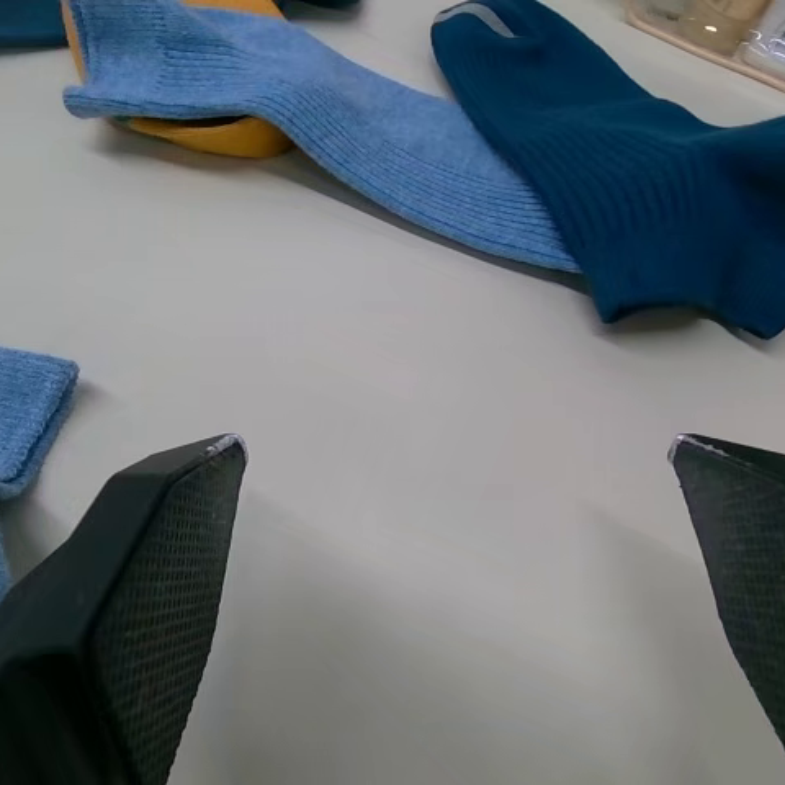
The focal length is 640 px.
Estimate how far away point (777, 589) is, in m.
0.074
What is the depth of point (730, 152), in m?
0.167
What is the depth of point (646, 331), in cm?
17.4
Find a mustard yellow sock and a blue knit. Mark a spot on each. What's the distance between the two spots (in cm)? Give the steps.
Mustard yellow sock: at (247, 138), depth ≈ 18.9 cm
Blue knit: at (164, 58), depth ≈ 19.7 cm
Difference across the image ≈ 4.0 cm
Depth difference = 19.7 − 18.9 = 0.8 cm
Distance = √(difference across the image² + depth difference²) = √(4.0² + 0.8²) = 4.1 cm
